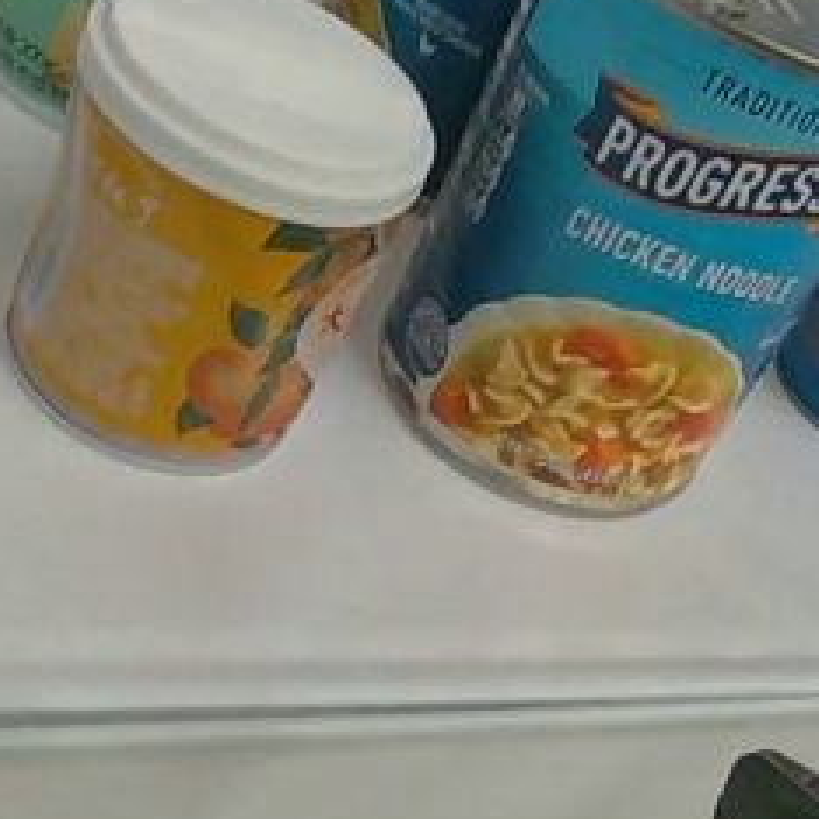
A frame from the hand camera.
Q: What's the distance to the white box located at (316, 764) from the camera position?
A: 10.0 inches
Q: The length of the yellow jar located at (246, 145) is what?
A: 3.6 inches
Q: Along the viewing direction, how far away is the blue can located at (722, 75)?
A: 9.2 inches
